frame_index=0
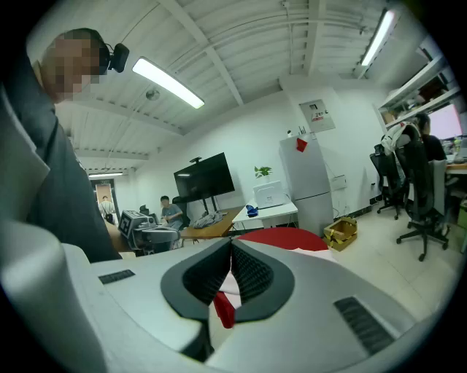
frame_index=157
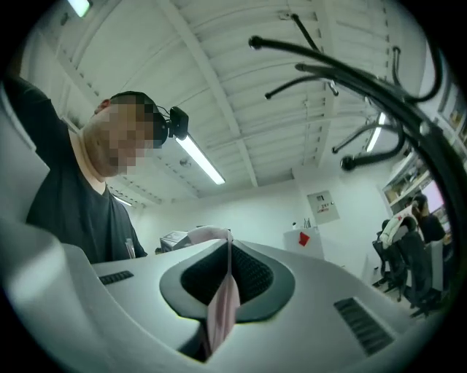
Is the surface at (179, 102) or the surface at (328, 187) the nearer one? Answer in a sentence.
I'd say the surface at (179, 102).
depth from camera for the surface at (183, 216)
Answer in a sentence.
It's 2.91 meters away.
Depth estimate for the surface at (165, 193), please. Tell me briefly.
Approximately 3.16 meters.
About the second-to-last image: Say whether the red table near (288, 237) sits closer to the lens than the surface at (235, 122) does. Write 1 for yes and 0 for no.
1
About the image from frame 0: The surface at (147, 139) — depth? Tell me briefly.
Maybe 2.40 meters.
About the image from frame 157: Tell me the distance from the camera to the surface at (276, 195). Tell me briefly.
Approximately 2.25 meters.
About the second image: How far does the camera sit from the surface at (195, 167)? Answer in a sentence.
The camera is 2.25 meters from the surface at (195, 167).
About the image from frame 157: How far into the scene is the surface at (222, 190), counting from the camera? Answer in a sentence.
Its depth is about 2.84 meters.
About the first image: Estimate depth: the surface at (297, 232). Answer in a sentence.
The camera is 0.57 meters from the surface at (297, 232).
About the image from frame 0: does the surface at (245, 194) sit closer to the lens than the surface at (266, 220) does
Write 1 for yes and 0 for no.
0
